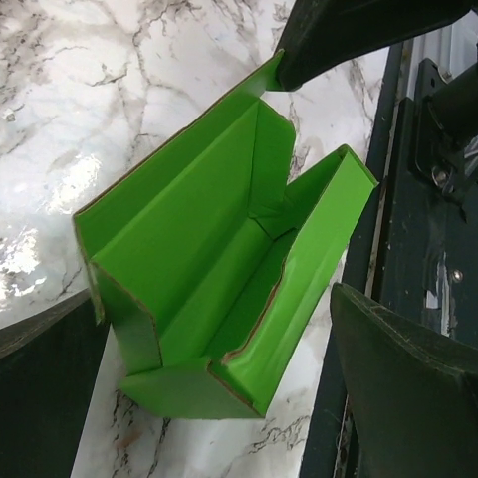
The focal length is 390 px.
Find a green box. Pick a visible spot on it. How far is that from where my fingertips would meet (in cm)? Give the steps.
Where the fingertips would meet: pixel (219, 293), depth ≈ 14.9 cm
Green box: pixel (212, 256), depth ≈ 20.4 cm
Ahead = object depth − fingertip depth = 20.4 − 14.9 = 5.5 cm
Right of the fingertips ≈ -0.6 cm
Down from the fingertips ≈ -1.2 cm
Straight-line distance = √(ahead² + right² + down²) = √(5.5² + (-0.6)² + (-1.2)²) = 5.7 cm
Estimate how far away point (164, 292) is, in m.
0.167
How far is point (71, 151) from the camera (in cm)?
20.1
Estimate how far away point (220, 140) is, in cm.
16.0
